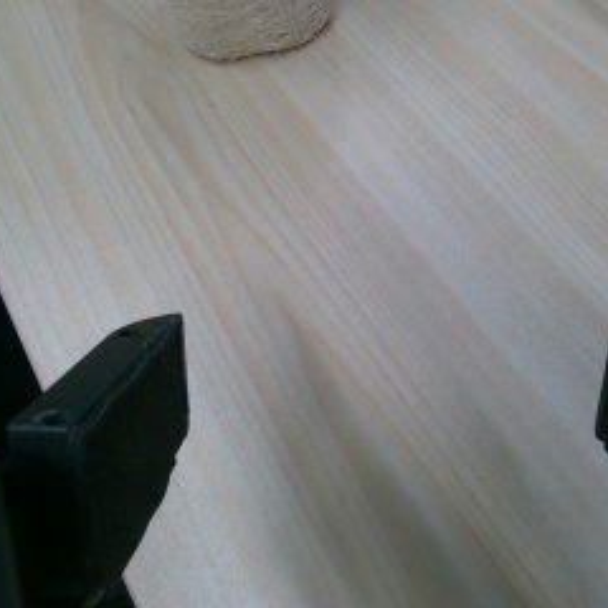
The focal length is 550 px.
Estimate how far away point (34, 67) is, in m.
0.200
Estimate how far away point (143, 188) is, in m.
0.174
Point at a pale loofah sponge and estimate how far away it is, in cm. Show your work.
Pixel: (229, 31)
Opposite edges: (178, 30), (317, 30)
Span in pixels = 317 - 178 = 139 px
Physical span ≈ 5.0 cm
Depth = focal length × physical span / span in pixels = 550 × 5.0 / 139 = 19.8 cm
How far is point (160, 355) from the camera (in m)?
0.085
